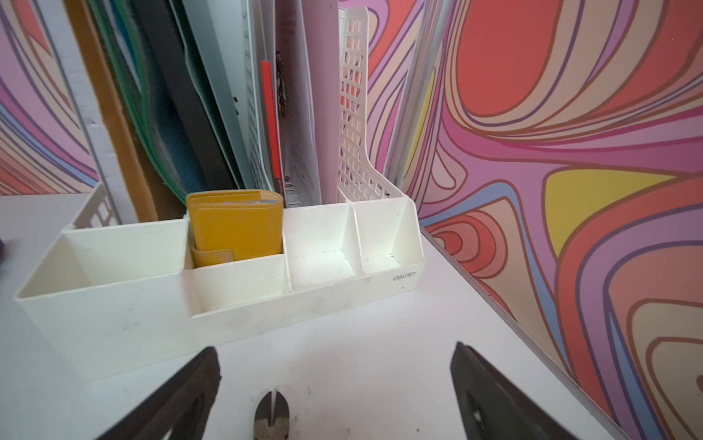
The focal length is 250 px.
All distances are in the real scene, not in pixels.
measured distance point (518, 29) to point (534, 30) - 19 mm
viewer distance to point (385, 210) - 309 mm
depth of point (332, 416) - 192 mm
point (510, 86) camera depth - 301 mm
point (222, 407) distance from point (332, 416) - 84 mm
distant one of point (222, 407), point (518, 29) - point (518, 29)
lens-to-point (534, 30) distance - 274 mm
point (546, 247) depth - 280 mm
